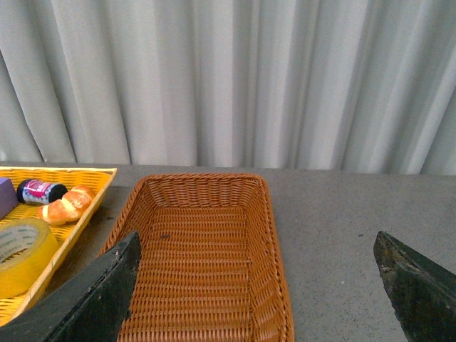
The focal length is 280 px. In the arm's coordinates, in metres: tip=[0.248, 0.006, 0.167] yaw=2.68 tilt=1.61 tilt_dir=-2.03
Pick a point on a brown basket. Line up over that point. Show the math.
Brown basket: pixel (199, 263)
Spot straight below the gripper: below the picture
Gap right in the picture ≈ -0.057 m
Gap up in the picture ≈ 0.241 m
Picture right, in the arm's axes = (cos(yaw), sin(yaw)) = (cos(2.68), sin(2.68)) = (-0.895, 0.445)
Picture up, in the arm's axes = (-sin(yaw), cos(yaw)) = (-0.445, -0.895)
Move = gap right × picture right + gap up × picture up = -0.057 × (-0.895, 0.445) + 0.241 × (-0.445, -0.895) = (-0.056, -0.241) m
Target = tip + move = (0.248, 0.006) + (-0.056, -0.241) = (0.192, -0.235) m
Distance to move = √((-0.056)² + (-0.241)²) = 0.247 m
Lined up to begin with (within 0.02 m)? 0.247 ≥ 0.02, so no
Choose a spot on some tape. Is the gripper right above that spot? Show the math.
Tape: pixel (21, 264)
Spot straight below the gripper: below the picture
Gap right in the picture ≈ -0.287 m
Gap up in the picture ≈ 0.195 m
Picture right, in the arm's axes = (cos(yaw), sin(yaw)) = (cos(2.68), sin(2.68)) = (-0.895, 0.445)
Picture up, in the arm's axes = (-sin(yaw), cos(yaw)) = (-0.445, -0.895)
Move = gap right × picture right + gap up × picture up = -0.287 × (-0.895, 0.445) + 0.195 × (-0.445, -0.895) = (0.170, -0.302) m
Target = tip + move = (0.248, 0.006) + (0.170, -0.302) = (0.418, -0.296) m
Distance to move = √(0.170² + (-0.302)²) = 0.347 m
Lined up (within 0.02 m)? 0.347 ≥ 0.02, so no
